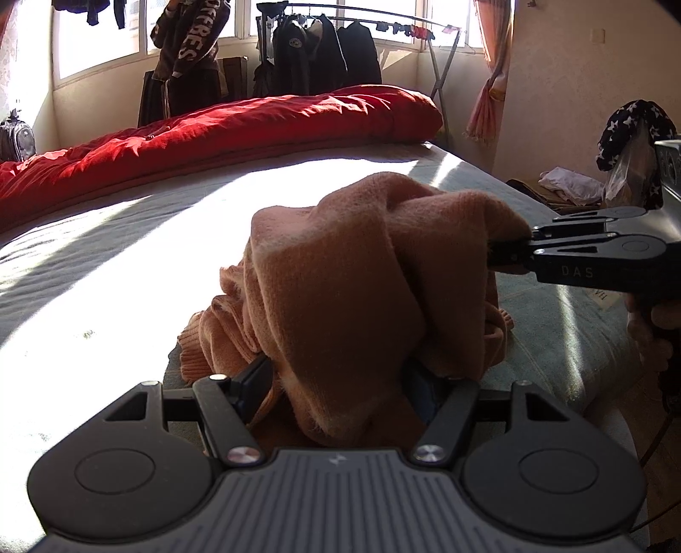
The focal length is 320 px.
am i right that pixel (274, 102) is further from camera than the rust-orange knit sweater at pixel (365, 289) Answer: yes
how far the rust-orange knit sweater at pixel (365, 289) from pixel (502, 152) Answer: Looks like 213 cm.
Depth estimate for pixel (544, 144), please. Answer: 140 cm or so.
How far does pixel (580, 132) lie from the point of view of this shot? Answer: It's roughly 113 cm from the lens.
